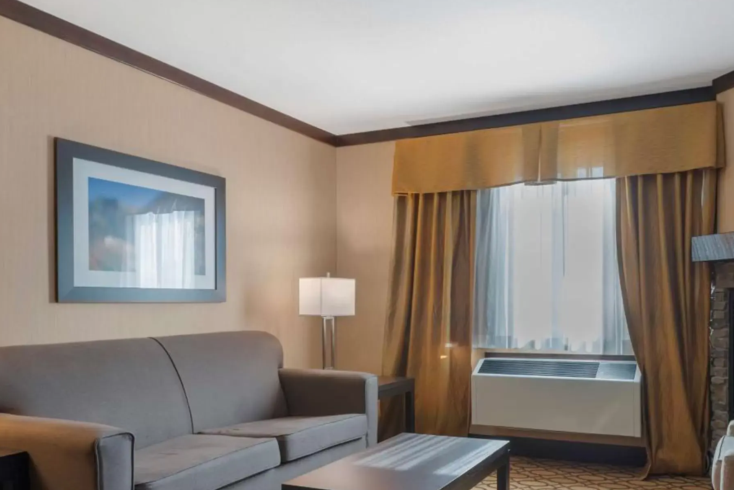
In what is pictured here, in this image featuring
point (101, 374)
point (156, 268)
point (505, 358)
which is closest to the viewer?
point (101, 374)

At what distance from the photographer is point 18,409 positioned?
2877mm

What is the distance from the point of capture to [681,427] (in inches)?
147

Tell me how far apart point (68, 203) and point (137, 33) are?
0.92 m

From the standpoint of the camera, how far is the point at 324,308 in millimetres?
4474

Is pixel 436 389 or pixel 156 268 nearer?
pixel 156 268

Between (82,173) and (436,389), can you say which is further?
(436,389)

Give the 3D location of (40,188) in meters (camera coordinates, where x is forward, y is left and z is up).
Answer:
(3.35, 1.49, 0.24)

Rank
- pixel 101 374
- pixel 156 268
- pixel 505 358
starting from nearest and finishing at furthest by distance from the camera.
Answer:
pixel 101 374
pixel 156 268
pixel 505 358

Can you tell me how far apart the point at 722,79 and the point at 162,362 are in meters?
3.58

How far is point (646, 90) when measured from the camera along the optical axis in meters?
4.05

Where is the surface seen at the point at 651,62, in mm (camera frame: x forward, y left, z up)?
(3631, -1614, 1031)

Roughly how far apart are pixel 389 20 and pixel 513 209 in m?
1.80

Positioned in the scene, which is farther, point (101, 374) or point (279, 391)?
point (279, 391)

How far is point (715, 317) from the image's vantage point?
3753 mm

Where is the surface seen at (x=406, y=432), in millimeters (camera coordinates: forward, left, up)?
(4076, -250, -1190)

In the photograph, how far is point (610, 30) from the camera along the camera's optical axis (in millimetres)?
3257

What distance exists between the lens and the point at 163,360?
3.55 meters

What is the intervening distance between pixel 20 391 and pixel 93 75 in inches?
63.9

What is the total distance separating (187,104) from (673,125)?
2.95 meters

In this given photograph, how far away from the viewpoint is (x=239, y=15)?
333 centimetres

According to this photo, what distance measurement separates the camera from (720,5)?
2.94 meters

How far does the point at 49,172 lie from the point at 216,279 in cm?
115
